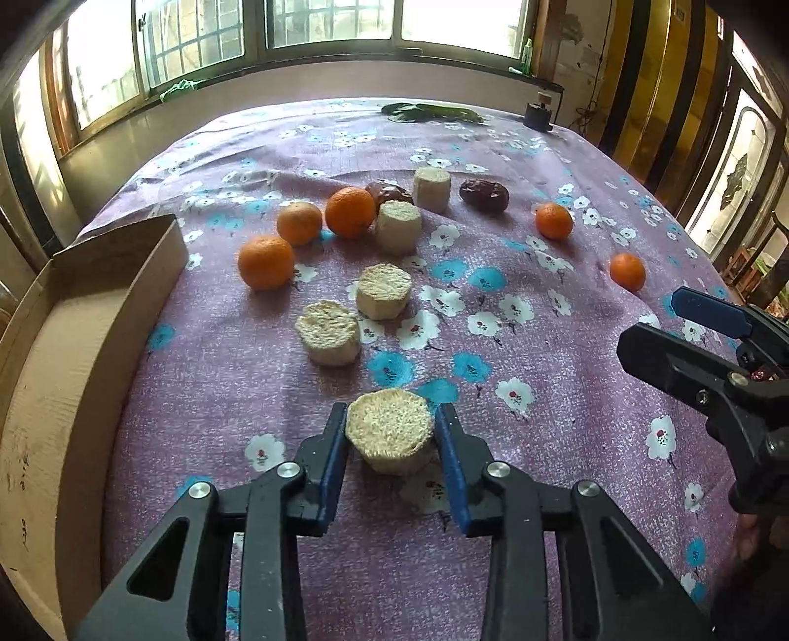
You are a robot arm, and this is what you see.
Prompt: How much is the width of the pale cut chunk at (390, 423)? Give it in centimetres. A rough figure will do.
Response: I'd estimate 3 cm.

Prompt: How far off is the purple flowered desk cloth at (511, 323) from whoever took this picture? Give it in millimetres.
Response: The purple flowered desk cloth at (511, 323) sits about 168 mm away.

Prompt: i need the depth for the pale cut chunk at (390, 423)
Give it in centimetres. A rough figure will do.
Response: 11 cm from the camera.

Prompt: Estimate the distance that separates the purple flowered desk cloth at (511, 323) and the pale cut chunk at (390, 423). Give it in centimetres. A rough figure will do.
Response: About 10 cm.

